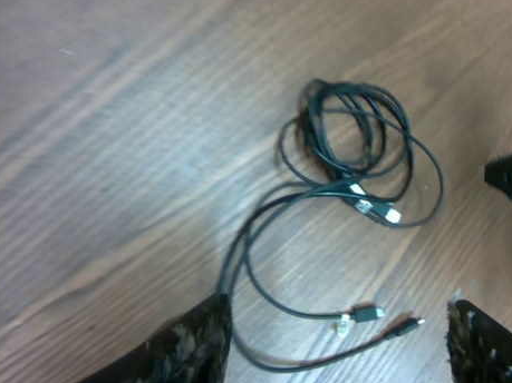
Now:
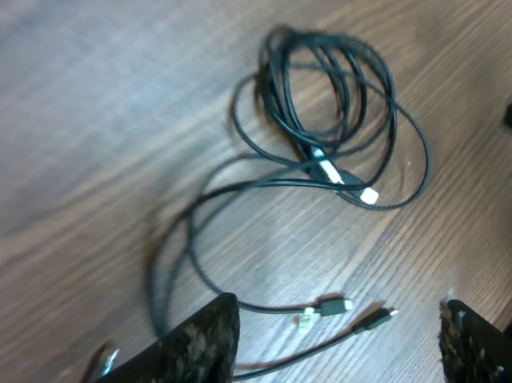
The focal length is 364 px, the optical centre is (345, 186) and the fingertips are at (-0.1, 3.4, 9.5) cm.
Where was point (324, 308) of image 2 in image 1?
[358, 315]
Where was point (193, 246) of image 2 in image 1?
[248, 256]
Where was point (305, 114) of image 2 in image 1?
[337, 148]
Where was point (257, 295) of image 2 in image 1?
[300, 302]
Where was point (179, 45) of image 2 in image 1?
[237, 98]
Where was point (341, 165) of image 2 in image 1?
[368, 187]
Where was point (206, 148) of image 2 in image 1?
[258, 178]
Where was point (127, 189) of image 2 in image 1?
[199, 211]
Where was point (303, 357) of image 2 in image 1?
[339, 359]
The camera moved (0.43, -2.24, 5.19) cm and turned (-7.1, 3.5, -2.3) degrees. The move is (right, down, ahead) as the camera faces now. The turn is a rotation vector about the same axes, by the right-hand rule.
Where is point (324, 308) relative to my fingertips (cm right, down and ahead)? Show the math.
Same point in image 1: (358, 315)
Lens distortion: small
Without the rotation = (358, 315) rotated by (7.1, -3.5, 2.3) degrees = (332, 266)
Disparity in y = 266 − 308 = -42 px
Pixels from centre = 266 − 186 = 80 px
Depth = (focal length × move down − pixels from centre × move ahead) / disparity = (364 × (-2.24) − 80 × 5.19) / (-42) = (-815.36 − 415.2) / (-42) = -1230.56 / (-42) = 29.3 cm
Right of the camera = (x − centre x) × depth / focal length = (324 − 345) × 29.3 / 364 = -1.7 cm
Down from the camera = (y − centre y) × depth / focal length = (308 − 186) × 29.3 / 364 = 9.8 cm
Offset = (right, down, depth) − fingertips = (-1.7, 9.8, 29.3) − (-0.1, 3.4, 9.5) = (-1.6, 6.4, 19.8) cm
Would closing now pinch that exact spot? no
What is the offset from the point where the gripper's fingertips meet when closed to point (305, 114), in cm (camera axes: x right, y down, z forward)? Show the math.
Same point in image 1: (337, 148)
Lens distortion: small, but the shift is too small to rely on once the turn is undone
Depth ≈ 28.4 cm
Right of the camera = (x − centre x) × depth / focal length = (305 − 345) × 28.4 / 364 = -3.1 cm
Down from the camera = (y − centre y) × depth / focal length = (114 − 186) × 28.4 / 364 = -5.6 cm
Offset = (right, down, depth) − fingertips = (-3.1, -5.6, 28.4) − (-0.1, 3.4, 9.5) = (-3.0, -9.0, 18.9) cm
Would closing now pinch that exact spot? no
